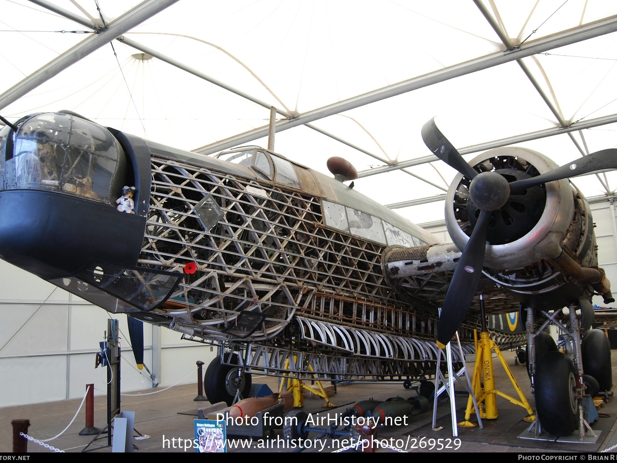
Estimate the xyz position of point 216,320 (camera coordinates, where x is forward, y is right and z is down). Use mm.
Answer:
(6028, -1229, 1179)

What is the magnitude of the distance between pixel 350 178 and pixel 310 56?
573cm

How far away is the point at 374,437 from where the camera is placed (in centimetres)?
616

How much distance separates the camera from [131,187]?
529 cm

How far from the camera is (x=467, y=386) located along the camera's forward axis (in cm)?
764

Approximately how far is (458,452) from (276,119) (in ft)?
41.5

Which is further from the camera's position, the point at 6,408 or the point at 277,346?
the point at 6,408

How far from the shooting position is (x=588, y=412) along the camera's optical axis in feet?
22.6

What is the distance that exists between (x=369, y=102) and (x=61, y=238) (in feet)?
37.7

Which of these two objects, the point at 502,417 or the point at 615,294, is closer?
the point at 502,417

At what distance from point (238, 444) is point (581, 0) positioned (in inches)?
484

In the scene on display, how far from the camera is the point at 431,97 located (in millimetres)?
15774

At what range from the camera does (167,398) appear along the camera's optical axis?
42.8ft

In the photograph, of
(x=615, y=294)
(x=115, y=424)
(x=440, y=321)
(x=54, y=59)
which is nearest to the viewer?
(x=115, y=424)

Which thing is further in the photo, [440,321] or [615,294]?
[615,294]

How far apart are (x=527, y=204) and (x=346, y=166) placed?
4.08 metres

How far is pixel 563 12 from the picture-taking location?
11.1 m

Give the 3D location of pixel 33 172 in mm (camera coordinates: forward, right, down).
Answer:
(4665, -2822, -602)

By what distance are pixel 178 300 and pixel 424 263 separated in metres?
4.29

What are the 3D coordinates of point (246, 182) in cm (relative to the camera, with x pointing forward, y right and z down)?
(655, -90, -70)

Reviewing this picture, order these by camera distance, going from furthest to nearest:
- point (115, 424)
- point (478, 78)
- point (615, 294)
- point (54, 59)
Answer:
point (615, 294)
point (478, 78)
point (54, 59)
point (115, 424)

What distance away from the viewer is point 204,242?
19.4ft

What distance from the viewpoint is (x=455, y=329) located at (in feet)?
20.0
